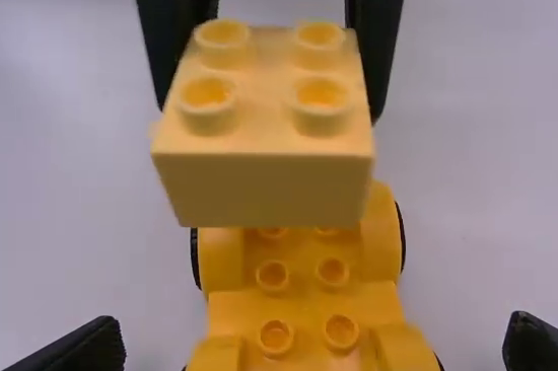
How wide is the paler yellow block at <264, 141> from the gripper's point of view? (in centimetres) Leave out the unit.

3.2

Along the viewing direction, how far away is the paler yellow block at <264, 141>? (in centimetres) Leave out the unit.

5.9

